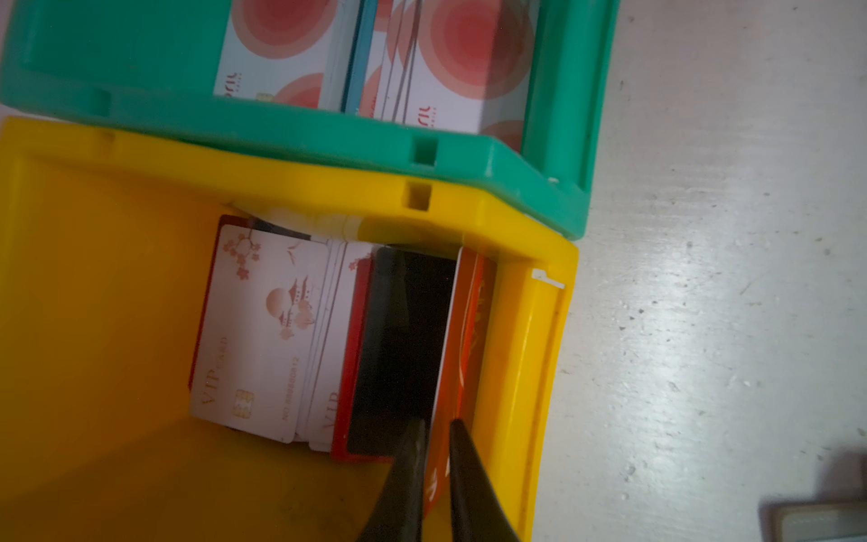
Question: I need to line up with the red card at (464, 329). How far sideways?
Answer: Right 1.2 cm

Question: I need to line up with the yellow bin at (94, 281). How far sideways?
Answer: Left 11.7 cm

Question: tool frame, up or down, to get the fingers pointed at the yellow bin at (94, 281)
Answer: Up

